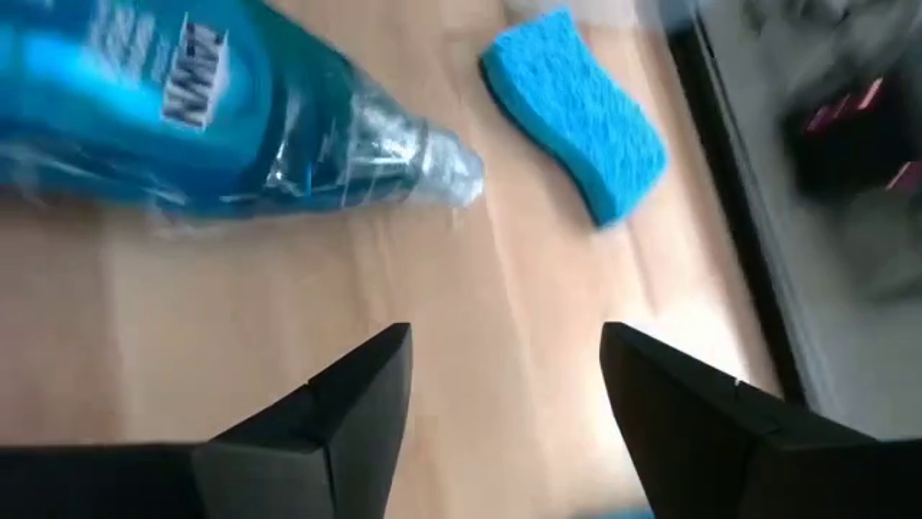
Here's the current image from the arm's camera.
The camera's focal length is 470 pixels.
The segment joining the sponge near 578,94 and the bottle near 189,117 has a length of 17.5 cm.
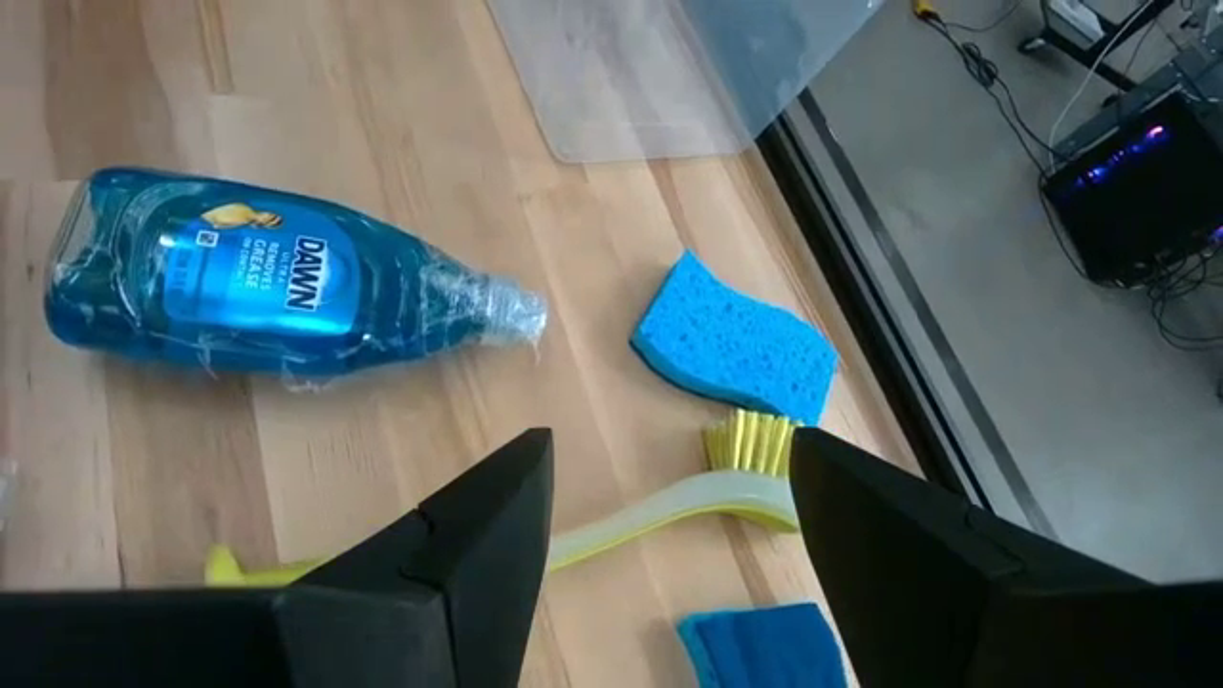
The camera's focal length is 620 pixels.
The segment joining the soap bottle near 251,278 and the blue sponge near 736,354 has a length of 21.6 cm.
